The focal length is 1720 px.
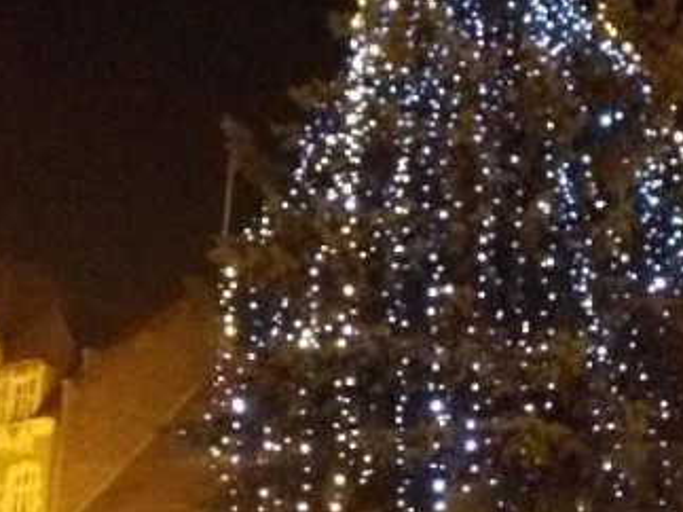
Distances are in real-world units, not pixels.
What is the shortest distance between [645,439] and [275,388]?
12.7 ft

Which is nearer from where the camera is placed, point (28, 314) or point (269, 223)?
point (269, 223)

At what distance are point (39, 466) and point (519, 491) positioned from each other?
3692cm

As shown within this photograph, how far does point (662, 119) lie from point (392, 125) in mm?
3181

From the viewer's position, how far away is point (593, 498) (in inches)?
656

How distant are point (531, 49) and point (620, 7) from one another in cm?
168

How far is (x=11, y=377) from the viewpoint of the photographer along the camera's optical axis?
177 ft

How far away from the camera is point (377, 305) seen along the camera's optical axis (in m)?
18.0

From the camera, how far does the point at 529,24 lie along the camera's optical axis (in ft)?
63.1

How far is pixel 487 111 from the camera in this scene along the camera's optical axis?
18359 mm

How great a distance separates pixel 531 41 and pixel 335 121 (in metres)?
2.36

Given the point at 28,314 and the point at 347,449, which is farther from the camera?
the point at 28,314

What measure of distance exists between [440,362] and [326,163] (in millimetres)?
2996

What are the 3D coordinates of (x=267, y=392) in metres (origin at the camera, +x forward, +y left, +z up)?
(18.01, 0.77, -1.43)

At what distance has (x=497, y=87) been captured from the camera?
18.5m

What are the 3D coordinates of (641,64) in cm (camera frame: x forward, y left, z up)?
(1947, -341, 217)

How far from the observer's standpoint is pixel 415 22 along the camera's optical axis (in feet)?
62.4

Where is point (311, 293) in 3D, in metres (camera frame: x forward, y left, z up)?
(18.21, 0.31, -0.39)

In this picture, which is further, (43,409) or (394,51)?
(43,409)

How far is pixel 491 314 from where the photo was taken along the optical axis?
17.9 m

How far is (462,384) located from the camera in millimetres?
17180
